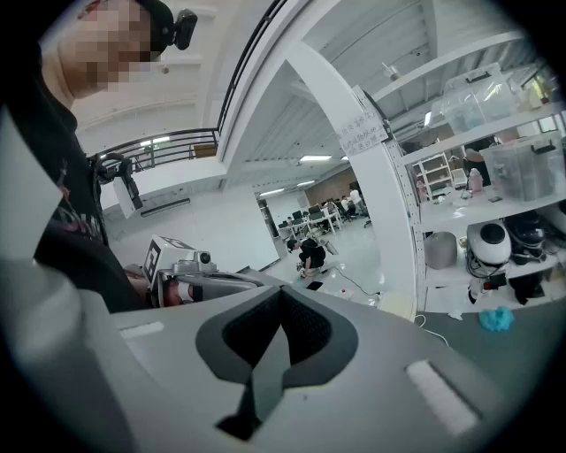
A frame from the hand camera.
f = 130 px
sensor-to-point at 379,215 distance: 2.4 feet
nearer of the point at 337,240 and the point at 174,180: the point at 174,180
camera depth of the point at 179,135: 7.9 feet
the point at 344,276 range from camera: 7.2 feet
proximity winner the point at 279,112 vs the point at 194,110: the point at 279,112
